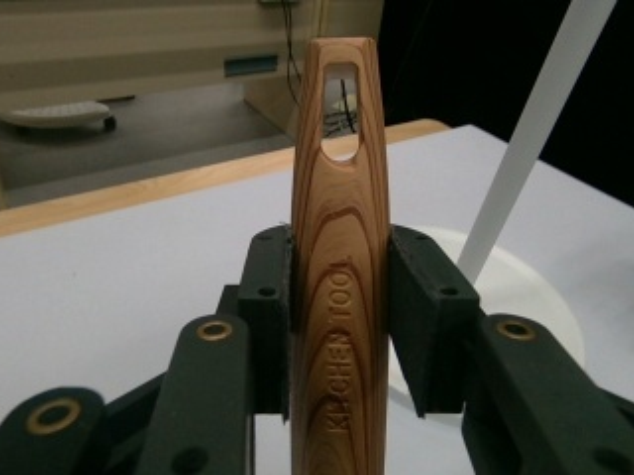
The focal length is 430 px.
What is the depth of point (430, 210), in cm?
48.3
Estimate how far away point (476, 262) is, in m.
0.325
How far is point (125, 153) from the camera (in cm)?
175.9
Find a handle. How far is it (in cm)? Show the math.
Location: (339, 198)
Edges: (294, 256), (387, 256)
Apparent size = 387 − 294 = 93 px
Physical size ≈ 2.1 cm
Depth = focal length × physical size ÷ apparent size = 430 × 2.1 ÷ 93 = 9.7 cm
